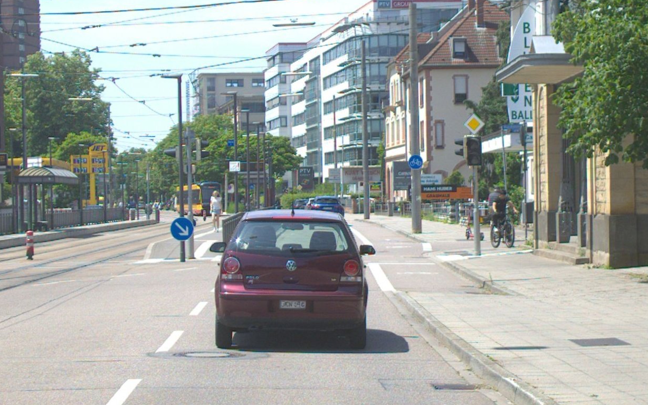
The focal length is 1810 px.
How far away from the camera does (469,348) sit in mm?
18711

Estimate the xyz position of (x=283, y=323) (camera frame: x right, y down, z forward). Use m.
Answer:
(-0.41, 1.21, 18.16)

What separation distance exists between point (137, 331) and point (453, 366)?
17.3 ft

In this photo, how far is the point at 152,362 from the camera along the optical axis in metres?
17.3

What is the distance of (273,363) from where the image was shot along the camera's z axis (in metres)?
17.4

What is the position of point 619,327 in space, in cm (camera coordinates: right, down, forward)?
(333, 140, 2043)

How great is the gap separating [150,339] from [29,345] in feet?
4.62

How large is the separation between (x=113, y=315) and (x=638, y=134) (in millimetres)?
11155

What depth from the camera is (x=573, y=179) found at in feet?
145

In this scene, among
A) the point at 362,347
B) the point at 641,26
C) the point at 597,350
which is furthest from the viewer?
the point at 641,26

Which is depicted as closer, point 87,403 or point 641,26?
point 87,403

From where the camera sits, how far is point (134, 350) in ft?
61.3

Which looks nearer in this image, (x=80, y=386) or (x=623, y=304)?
(x=80, y=386)

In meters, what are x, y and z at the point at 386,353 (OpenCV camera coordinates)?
(0.64, 1.55, 18.67)

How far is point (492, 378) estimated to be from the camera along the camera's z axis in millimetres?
16313

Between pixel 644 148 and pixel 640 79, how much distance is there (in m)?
6.57

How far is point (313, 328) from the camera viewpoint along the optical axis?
18.2 meters

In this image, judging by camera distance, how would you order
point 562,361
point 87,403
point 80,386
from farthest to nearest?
point 562,361, point 80,386, point 87,403

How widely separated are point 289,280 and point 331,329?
0.65m

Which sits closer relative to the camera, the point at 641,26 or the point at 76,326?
the point at 76,326

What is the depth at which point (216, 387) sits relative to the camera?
602 inches

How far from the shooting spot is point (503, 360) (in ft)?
54.8

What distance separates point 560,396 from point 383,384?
8.00 feet
